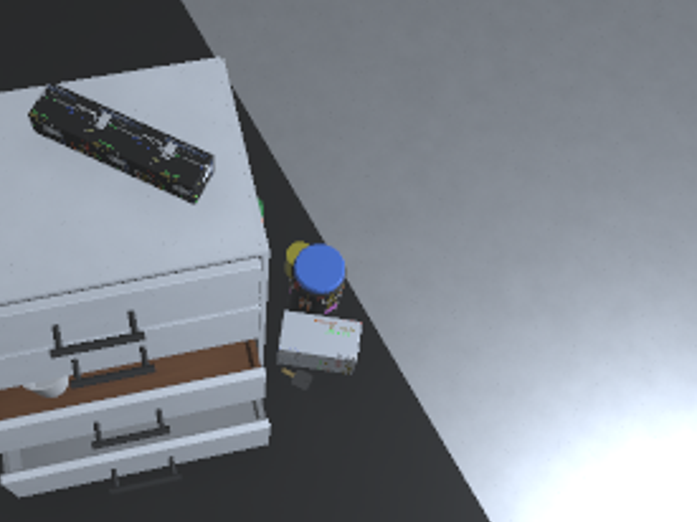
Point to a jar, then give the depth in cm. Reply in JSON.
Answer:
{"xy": [318, 280], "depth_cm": 137.7}

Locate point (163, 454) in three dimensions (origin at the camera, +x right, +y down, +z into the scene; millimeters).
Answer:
(-259, 271, 1312)

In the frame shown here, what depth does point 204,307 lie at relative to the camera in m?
1.076

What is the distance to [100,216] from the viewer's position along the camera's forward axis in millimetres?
1001

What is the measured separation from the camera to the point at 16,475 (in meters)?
1.250

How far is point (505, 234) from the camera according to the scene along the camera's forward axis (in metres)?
2.337

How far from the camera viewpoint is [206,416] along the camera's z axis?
1419 mm

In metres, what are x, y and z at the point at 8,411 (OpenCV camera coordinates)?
(-0.462, 0.204, 1.270)

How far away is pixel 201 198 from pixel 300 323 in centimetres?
44.6

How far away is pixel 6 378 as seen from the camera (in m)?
1.130

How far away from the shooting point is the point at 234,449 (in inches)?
54.82

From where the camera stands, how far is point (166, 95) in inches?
41.98

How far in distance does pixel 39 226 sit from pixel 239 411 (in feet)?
1.754

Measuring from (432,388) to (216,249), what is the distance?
4.090 ft

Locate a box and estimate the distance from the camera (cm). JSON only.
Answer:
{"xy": [318, 343], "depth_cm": 142.0}
